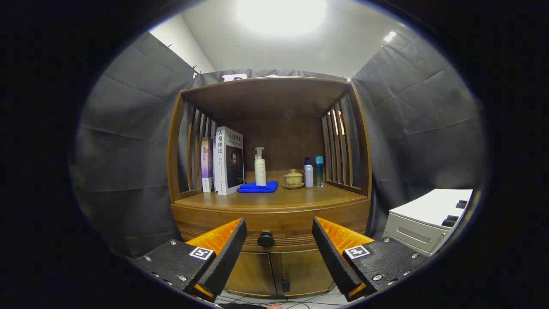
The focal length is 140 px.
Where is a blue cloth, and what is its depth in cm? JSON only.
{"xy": [248, 188], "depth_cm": 50.5}
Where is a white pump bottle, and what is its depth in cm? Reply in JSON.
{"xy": [260, 161], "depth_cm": 56.2}
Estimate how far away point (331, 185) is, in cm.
55.1
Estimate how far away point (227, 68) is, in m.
1.866
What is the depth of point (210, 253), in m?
0.064
